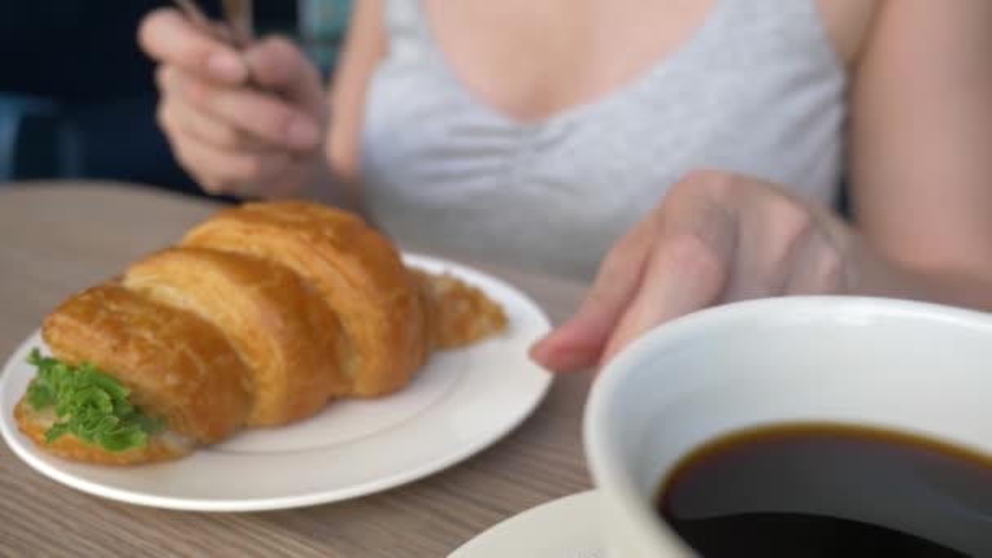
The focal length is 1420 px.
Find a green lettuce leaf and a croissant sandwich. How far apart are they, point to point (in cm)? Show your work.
Green lettuce leaf: pixel (88, 405), depth ~ 42.2 cm
Croissant sandwich: pixel (240, 333), depth ~ 47.0 cm
Offset across the image ~ 4.1 cm
Depth offset = 47.0 - 42.2 = 4.8 cm
Total distance = sqrt(offset across the image**2 + depth offset**2) = sqrt(4.1**2 + 4.8**2) = 6.3 cm
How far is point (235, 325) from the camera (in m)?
0.468
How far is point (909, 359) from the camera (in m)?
0.331
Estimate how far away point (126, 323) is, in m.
0.449
